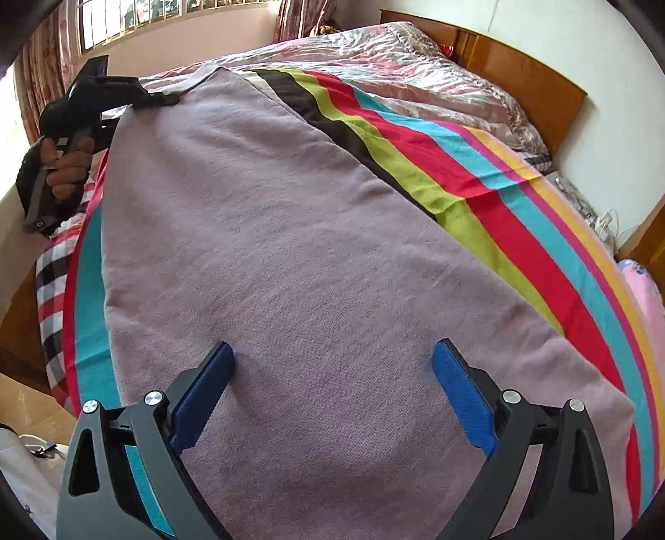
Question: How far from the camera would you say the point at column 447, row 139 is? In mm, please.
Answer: 281 millimetres

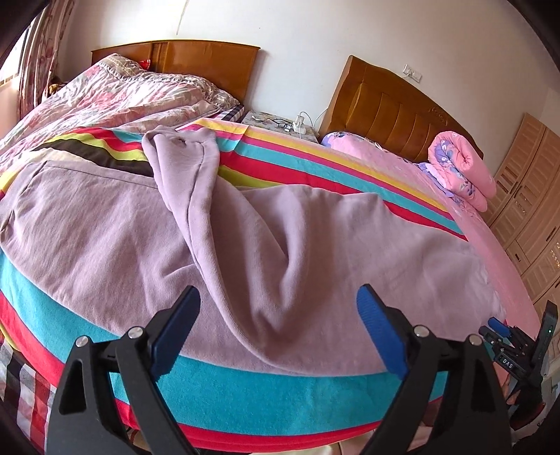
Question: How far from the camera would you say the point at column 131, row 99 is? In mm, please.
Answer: 862 millimetres

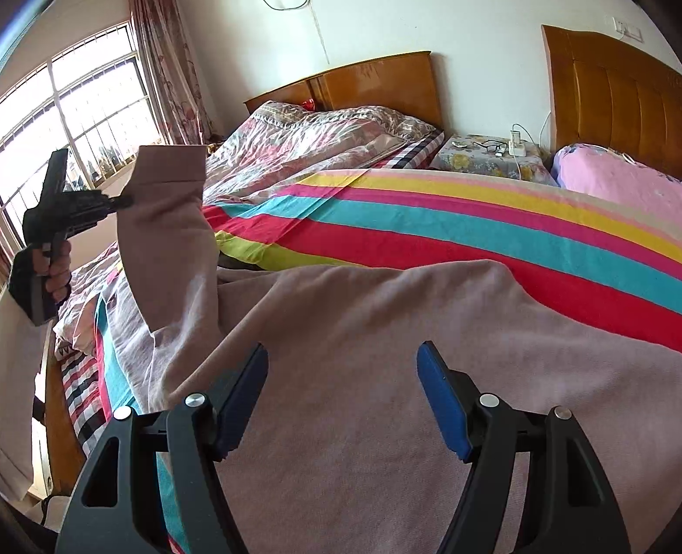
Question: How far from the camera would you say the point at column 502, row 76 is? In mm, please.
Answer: 859 millimetres

